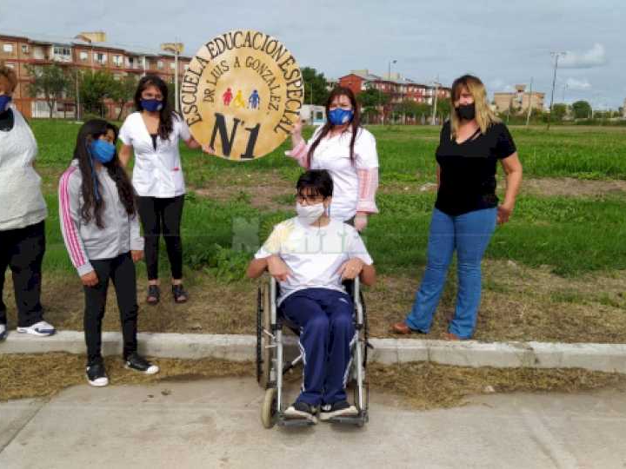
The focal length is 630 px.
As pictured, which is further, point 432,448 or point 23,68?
point 23,68

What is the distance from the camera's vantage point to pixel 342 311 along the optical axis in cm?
347

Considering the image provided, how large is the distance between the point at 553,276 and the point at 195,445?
4.18 metres

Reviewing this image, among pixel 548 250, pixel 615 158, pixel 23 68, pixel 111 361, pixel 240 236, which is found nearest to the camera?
pixel 111 361

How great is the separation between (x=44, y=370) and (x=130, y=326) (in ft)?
2.05

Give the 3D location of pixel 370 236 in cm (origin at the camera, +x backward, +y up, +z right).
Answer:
(-718, -2, 65)

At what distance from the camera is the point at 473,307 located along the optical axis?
4.45 m

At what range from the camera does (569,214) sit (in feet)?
30.0

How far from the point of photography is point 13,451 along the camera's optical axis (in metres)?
3.09

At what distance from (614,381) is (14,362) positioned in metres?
3.92

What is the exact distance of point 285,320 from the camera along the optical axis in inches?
146

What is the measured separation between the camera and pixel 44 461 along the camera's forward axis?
3.01 meters

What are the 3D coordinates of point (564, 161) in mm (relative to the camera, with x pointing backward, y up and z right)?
(-15134, 1737, 5947)

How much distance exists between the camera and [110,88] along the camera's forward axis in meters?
66.5

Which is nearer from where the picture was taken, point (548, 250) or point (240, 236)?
point (240, 236)

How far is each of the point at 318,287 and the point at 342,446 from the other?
0.92 metres

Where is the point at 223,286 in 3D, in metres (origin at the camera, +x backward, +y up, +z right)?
(-5.63, -0.46, -0.79)

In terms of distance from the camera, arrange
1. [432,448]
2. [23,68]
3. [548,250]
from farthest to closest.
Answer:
[23,68] → [548,250] → [432,448]

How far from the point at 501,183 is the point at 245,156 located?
9.47 m

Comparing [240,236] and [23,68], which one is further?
[23,68]

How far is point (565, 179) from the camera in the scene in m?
13.6

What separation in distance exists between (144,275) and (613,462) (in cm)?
413

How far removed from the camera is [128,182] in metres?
3.83
